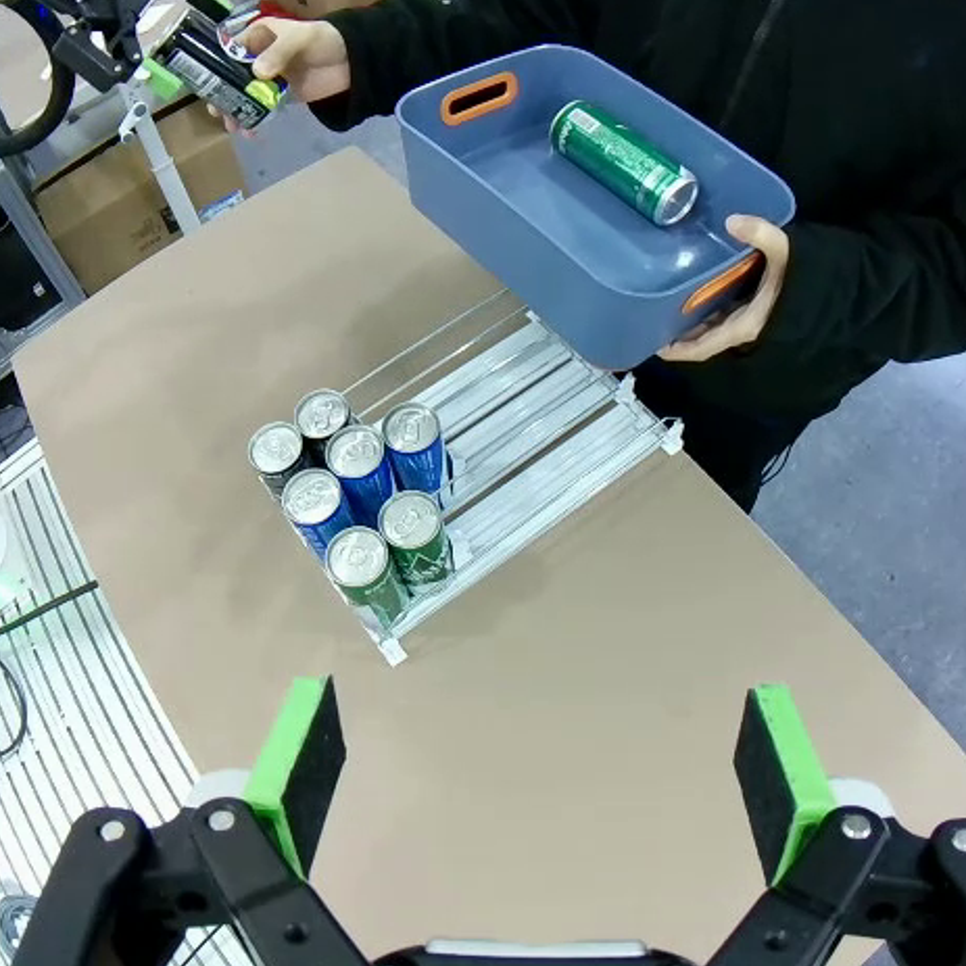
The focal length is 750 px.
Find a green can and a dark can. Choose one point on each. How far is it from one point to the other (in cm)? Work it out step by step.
Green can: at (409, 518), depth ≈ 60.8 cm
Dark can: at (316, 508), depth ≈ 61.2 cm
Offset across the image ≈ 8.1 cm
Depth offset = 61.2 - 60.8 = 0.4 cm
Straight-line distance = sqrt(offset across the image^2 + depth offset^2) = sqrt(8.1^2 + 0.4^2) = 8.1 cm
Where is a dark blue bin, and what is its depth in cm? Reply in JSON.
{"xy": [566, 261], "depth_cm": 49.1}
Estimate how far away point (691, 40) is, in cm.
60.0
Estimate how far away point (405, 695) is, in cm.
68.3
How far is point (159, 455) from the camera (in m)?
0.799
